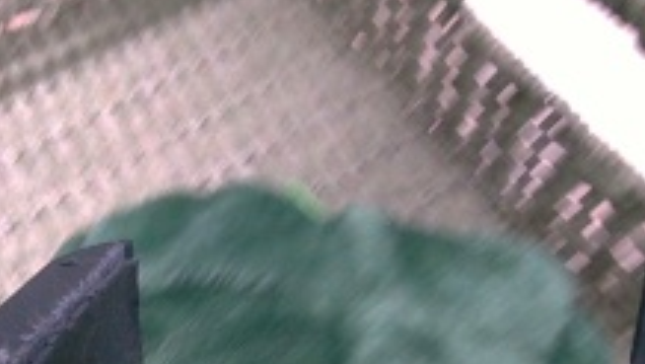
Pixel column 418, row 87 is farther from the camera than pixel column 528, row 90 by 2.3 inches.
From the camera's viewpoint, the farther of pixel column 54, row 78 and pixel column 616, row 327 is pixel column 54, row 78.
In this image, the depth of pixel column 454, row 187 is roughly 9.2 inches.
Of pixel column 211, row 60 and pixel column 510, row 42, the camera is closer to pixel column 510, row 42.
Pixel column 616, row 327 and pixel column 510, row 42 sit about 3.8 inches from each other.
